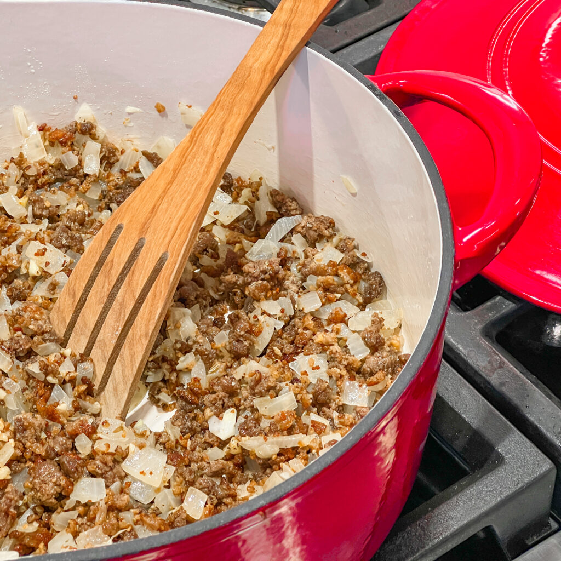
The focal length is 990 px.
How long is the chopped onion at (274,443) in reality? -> around 0.029 m
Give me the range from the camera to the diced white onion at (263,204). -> It's 0.494 m away.
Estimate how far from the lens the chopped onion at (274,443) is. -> Roughly 0.404 m from the viewpoint.
